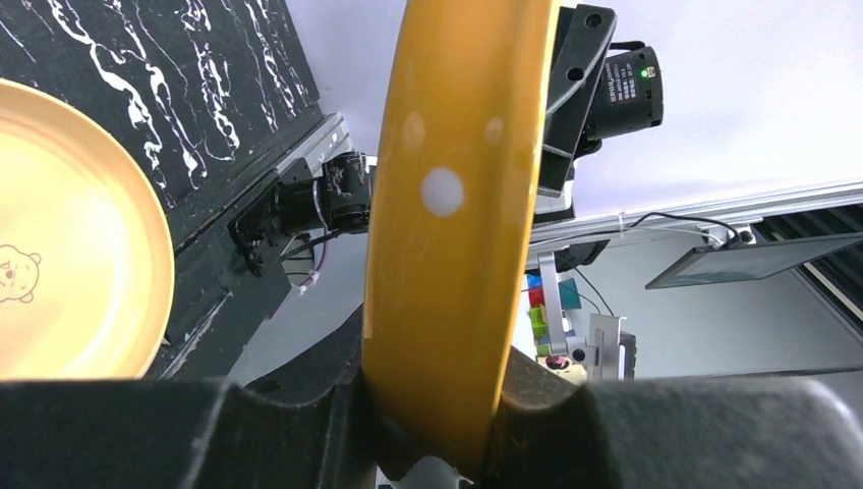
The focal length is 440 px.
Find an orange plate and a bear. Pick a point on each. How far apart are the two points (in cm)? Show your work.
Orange plate: pixel (84, 238), depth ≈ 28.9 cm
Bear: pixel (22, 267), depth ≈ 25.2 cm
Gap across the image ≈ 1.9 cm
Depth gap = 28.9 - 25.2 = 3.7 cm
Straight-line distance = √(gap across the image² + depth gap²) = √(1.9² + 3.7²) = 4.2 cm
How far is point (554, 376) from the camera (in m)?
0.08
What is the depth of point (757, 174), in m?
0.72
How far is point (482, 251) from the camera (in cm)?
6.2
